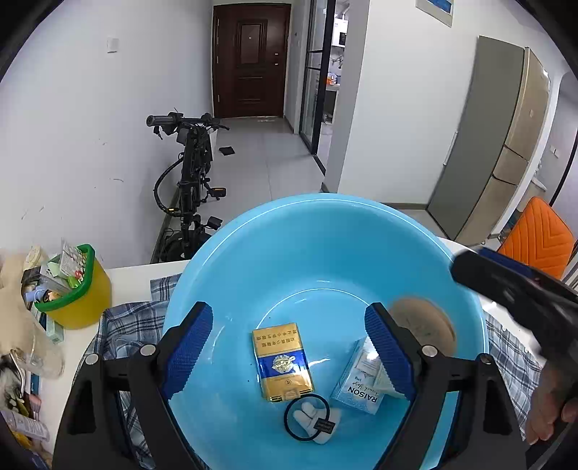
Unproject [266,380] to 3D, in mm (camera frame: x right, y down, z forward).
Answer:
(-25, 145, 204)

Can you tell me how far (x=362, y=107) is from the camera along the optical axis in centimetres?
110.0

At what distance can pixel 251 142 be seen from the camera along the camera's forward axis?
2557mm

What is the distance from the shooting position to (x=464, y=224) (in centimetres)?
133.3

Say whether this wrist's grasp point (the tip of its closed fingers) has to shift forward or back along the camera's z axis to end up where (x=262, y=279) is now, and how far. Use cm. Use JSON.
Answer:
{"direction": "forward", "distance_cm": 11.2}

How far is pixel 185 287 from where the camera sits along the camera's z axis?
0.161 meters

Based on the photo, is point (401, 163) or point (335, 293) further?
point (401, 163)

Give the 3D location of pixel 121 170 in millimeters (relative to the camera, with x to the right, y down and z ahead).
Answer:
(-808, -354, 801)

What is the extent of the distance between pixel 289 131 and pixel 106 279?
3158mm

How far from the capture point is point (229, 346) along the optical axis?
20.2 cm

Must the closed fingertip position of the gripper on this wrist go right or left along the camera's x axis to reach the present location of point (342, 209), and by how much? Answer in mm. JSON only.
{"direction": "right", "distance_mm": 59}

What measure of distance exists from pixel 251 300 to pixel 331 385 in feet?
0.451

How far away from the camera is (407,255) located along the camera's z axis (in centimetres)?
23.6

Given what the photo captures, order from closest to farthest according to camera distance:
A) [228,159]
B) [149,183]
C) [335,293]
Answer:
[335,293] → [149,183] → [228,159]

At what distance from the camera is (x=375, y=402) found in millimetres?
190

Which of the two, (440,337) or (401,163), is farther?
(401,163)

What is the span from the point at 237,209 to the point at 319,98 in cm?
146.7

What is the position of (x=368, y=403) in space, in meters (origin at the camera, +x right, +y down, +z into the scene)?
(0.089, 0.177, 0.189)

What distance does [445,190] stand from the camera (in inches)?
58.86

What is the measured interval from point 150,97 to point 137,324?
1437 mm

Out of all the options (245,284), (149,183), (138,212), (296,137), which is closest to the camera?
(245,284)

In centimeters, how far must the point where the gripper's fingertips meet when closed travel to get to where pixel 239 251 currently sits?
9.0

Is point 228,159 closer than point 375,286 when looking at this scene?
No

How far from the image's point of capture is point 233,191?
5.758 feet

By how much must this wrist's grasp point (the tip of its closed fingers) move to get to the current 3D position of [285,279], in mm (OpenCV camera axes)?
(-5, 8, 137)

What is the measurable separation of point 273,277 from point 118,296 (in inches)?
10.65

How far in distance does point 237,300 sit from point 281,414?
0.137 metres
